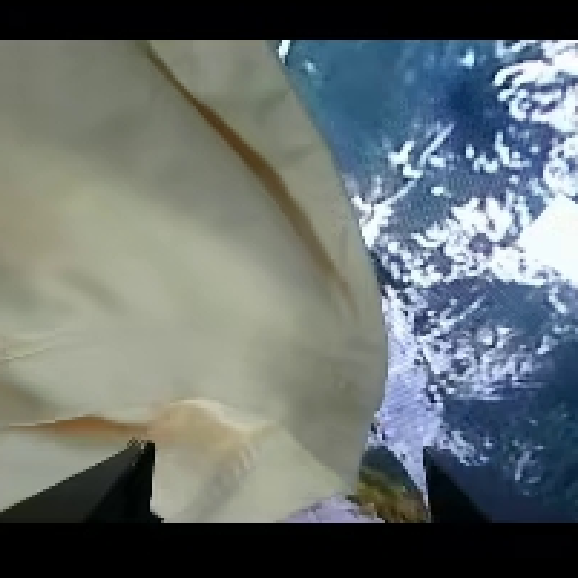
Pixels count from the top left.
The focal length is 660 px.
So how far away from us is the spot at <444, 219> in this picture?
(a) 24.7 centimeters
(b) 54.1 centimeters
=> (a) 24.7 centimeters
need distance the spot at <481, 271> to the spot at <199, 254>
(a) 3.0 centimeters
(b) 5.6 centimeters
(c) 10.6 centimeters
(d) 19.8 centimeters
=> (c) 10.6 centimeters
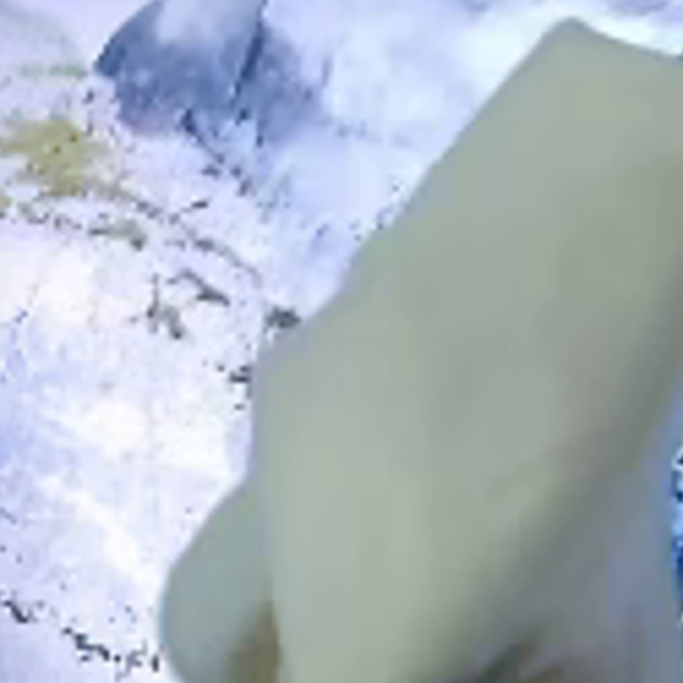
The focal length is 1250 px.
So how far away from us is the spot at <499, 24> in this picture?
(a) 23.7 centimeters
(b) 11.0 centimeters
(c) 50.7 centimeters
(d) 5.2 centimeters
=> (c) 50.7 centimeters
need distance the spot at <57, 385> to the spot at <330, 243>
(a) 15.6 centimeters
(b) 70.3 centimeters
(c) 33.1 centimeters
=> (a) 15.6 centimeters
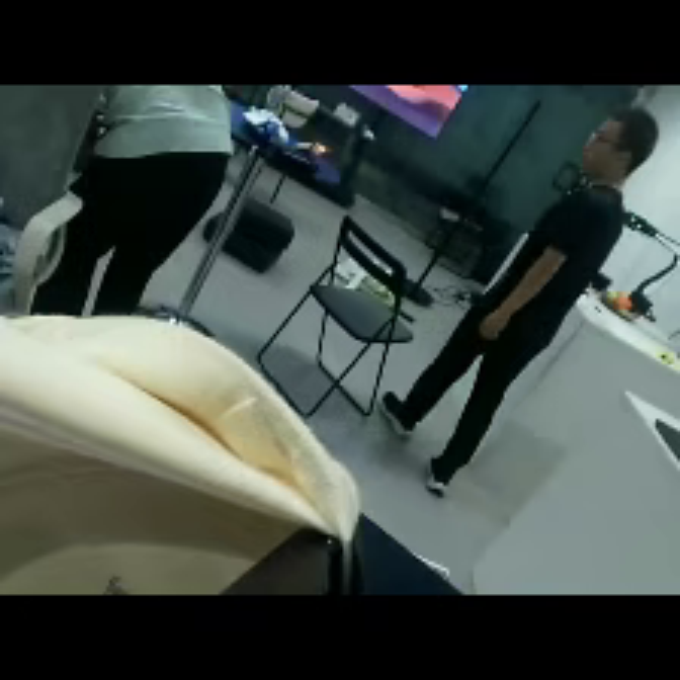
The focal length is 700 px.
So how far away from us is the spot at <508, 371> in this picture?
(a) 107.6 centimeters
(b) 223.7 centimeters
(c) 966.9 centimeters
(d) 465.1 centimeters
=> (b) 223.7 centimeters
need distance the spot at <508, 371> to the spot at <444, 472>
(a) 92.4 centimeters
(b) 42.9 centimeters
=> (b) 42.9 centimeters
